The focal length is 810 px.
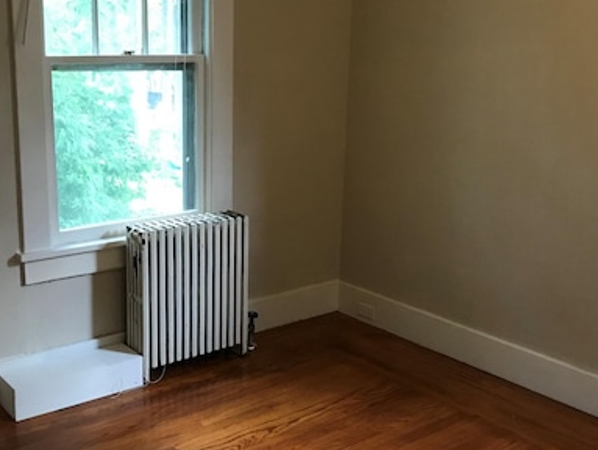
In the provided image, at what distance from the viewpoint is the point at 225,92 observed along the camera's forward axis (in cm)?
369

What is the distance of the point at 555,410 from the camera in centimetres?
333

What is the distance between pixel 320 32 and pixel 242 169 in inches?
31.0

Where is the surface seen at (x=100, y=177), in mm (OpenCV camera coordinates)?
(-828, -199, 3400)

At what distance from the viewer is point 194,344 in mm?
3600

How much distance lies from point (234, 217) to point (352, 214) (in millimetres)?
838

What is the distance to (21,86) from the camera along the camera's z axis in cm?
307

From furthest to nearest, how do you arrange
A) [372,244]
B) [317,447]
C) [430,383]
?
1. [372,244]
2. [430,383]
3. [317,447]

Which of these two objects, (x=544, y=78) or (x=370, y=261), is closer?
(x=544, y=78)

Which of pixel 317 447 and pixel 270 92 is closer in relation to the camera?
pixel 317 447

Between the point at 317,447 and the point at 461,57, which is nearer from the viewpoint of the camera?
the point at 317,447

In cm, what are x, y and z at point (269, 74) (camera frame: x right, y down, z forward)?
(-14, -71, 385)

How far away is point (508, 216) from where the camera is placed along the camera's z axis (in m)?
3.52

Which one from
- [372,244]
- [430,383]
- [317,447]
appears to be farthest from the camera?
[372,244]

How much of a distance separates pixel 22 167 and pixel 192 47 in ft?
3.05

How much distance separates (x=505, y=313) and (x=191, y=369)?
142cm

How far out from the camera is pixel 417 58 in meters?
3.80

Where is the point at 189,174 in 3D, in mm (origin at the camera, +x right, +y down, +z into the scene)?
(-497, -231, 3703)

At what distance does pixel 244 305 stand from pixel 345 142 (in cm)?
105

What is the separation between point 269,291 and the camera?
412cm

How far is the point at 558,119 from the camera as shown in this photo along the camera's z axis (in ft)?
10.7

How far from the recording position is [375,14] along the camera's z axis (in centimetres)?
398

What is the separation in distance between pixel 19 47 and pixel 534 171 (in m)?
2.10
